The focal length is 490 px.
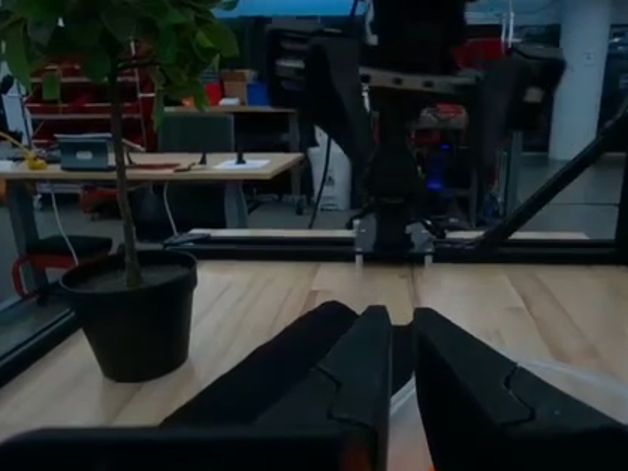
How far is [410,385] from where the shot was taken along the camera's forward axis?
0.404m

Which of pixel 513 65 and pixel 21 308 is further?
pixel 21 308

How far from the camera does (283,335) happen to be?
51.9cm

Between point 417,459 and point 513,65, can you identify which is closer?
point 513,65

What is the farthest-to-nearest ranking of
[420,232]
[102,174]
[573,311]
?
[102,174], [420,232], [573,311]

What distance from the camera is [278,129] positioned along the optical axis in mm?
4674

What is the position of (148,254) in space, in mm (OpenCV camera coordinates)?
(-176, 21, 539)

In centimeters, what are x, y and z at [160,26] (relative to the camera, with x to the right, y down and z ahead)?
(-10.9, -15.0, 36.2)

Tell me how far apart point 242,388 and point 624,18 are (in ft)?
18.611

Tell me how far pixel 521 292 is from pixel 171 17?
0.525 m

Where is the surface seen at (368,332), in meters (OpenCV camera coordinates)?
(0.010, 0.018, 0.088)

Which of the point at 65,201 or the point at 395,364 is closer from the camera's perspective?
the point at 395,364

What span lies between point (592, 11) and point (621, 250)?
16.553ft

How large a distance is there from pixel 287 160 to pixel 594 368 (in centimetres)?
240.3

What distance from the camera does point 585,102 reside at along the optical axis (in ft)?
15.641

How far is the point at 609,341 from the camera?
1.609 ft

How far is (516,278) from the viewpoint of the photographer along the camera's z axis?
0.682 metres

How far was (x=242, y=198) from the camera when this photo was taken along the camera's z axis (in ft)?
8.779

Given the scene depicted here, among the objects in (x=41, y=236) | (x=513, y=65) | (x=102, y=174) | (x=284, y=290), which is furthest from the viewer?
(x=41, y=236)

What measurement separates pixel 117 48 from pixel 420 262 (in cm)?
53.8

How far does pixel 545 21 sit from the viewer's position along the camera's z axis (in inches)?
186.26

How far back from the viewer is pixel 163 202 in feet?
8.751

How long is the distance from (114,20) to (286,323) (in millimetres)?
359
